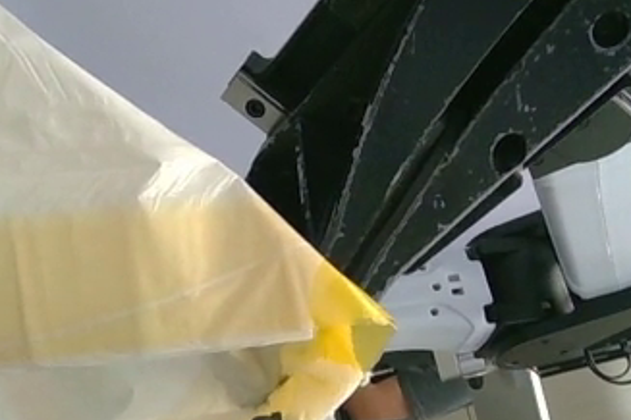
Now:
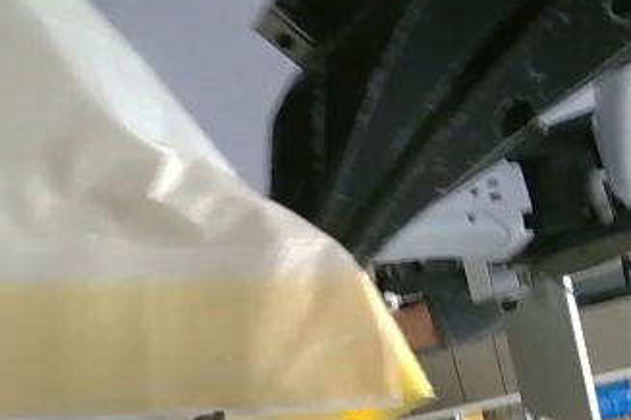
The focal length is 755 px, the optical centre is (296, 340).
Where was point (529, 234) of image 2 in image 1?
[492, 326]
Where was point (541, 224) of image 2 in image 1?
[502, 317]
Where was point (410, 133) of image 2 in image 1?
moved
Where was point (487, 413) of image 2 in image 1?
out of view
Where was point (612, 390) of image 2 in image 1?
out of view
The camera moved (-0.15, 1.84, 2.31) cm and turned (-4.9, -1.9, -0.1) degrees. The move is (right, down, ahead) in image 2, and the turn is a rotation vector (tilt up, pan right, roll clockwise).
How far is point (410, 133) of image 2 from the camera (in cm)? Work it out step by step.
Match in image 1: it moved, so can't triangulate
Depth by eye ≈ 17.8 cm
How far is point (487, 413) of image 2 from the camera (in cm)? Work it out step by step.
Match in image 1: out of view, so can't triangulate
Depth by eye ≈ 431.7 cm
